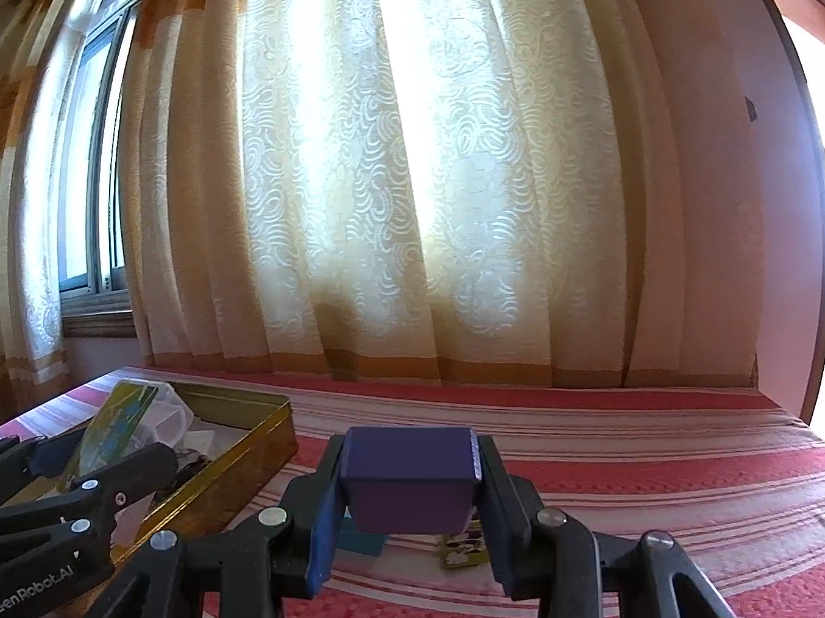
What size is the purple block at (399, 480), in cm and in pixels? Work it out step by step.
True span ≈ 3.7 cm
Edge pixels: (340, 480), (480, 480)
Apparent span = 480 - 340 = 140 px
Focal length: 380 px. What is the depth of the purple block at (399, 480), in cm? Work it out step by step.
Distance = focal length · true span / apparent span = 380 · 3.7 / 140 = 10.0 cm
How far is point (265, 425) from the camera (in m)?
0.295
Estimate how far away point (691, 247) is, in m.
0.376
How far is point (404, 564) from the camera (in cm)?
20.9
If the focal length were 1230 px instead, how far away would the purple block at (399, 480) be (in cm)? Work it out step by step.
Distance = focal length · true span / apparent span = 1230 · 3.7 / 140 = 32.5 cm
